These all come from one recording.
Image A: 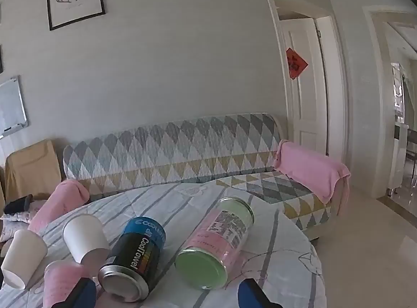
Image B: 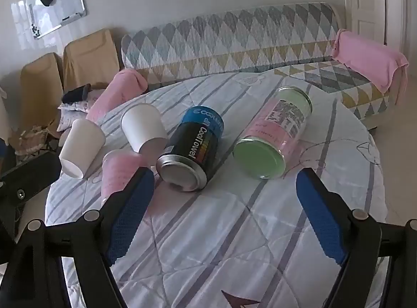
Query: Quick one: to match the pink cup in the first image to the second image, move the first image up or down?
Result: up
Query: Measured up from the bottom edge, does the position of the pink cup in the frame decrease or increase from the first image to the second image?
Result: increase
